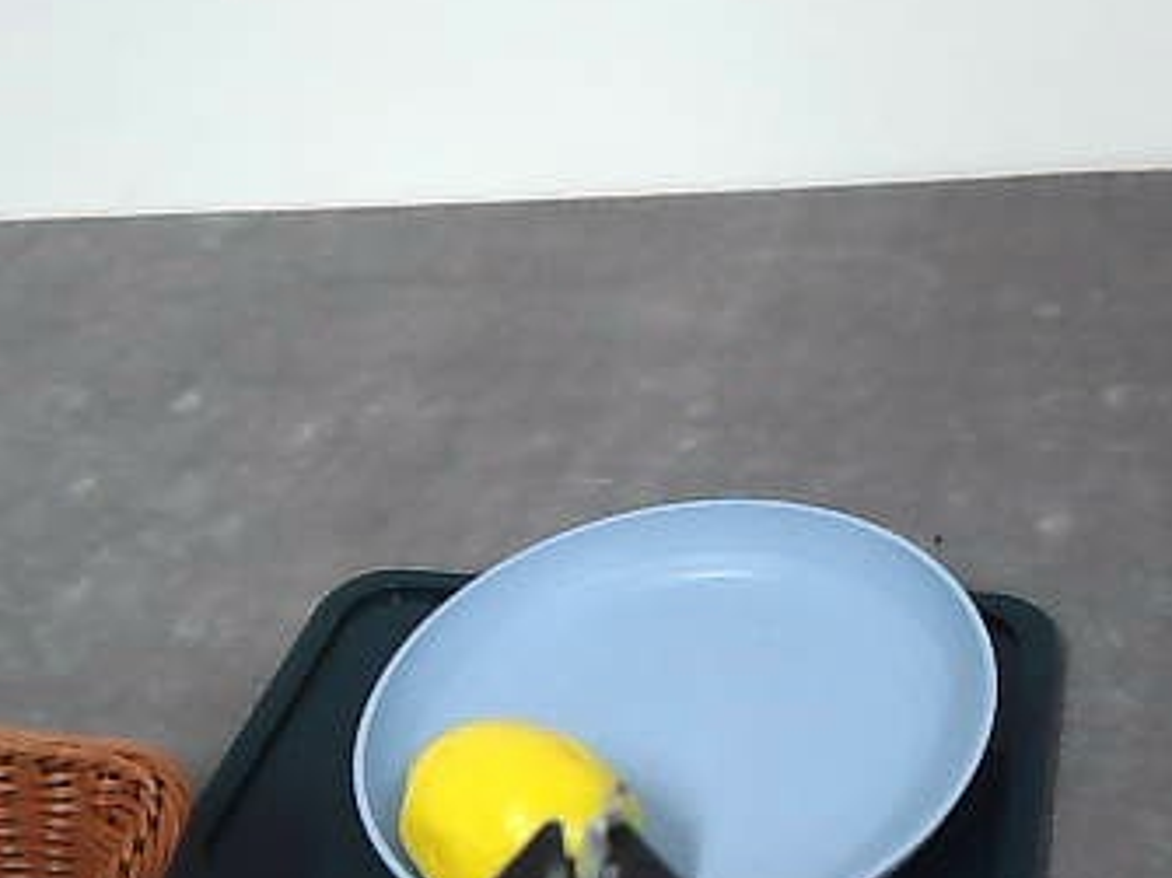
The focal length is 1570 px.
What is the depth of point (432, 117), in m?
0.844
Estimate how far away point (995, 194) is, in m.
0.766
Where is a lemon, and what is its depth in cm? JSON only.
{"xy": [491, 781], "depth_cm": 42.8}
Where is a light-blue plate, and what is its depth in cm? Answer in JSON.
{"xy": [778, 666], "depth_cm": 51.2}
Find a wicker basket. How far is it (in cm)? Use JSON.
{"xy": [33, 841], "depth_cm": 47.8}
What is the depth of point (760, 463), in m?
0.625
